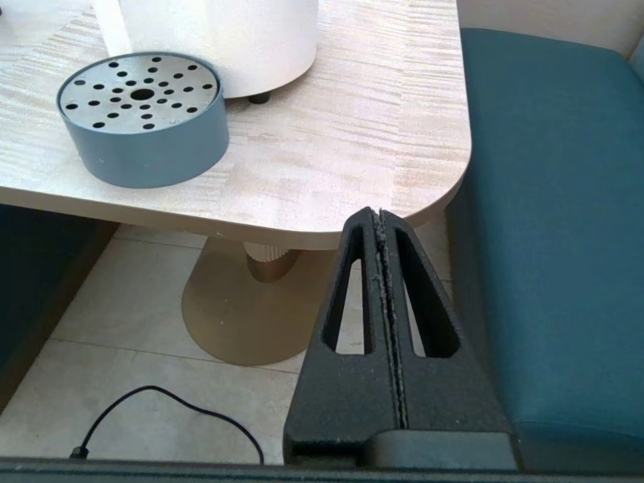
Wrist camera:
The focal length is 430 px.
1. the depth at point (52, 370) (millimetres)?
Close to 993 millimetres.
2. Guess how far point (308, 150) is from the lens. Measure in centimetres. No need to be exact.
Roughly 36 centimetres.
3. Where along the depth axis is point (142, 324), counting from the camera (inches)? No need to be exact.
I'd estimate 42 inches.
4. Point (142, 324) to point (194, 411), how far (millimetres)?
Best guess: 267 millimetres.
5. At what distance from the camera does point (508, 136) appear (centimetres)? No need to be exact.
Approximately 91 centimetres.
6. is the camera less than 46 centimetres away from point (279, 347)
No.
